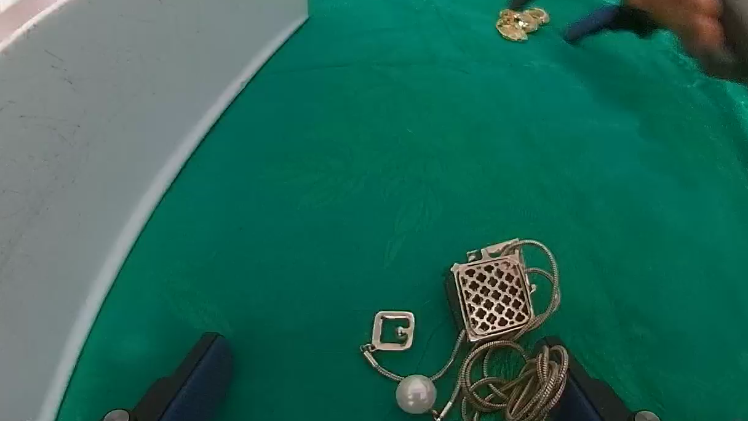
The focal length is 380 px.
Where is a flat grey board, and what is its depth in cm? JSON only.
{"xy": [74, 146], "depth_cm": 9.4}
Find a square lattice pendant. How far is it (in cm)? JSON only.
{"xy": [489, 300], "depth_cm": 10.8}
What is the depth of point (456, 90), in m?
0.196
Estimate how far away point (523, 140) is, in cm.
17.1
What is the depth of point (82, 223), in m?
0.104
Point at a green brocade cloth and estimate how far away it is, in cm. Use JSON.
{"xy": [598, 172], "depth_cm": 15.8}
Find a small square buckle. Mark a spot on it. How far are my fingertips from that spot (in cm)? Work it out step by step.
Where the fingertips would meet: pixel (378, 333), depth ≈ 13.1 cm
Small square buckle: pixel (394, 333), depth ≈ 11.3 cm
Forward = object depth - fingertip depth = 11.3 - 13.1 = -1.8 cm
Right of the fingertips ≈ 0.5 cm
Down from the fingertips ≈ -0.5 cm
Straight-line distance = sqrt(forward^2 + right^2 + down^2) = sqrt((-1.8)^2 + 0.5^2 + (-0.5)^2) = 1.9 cm
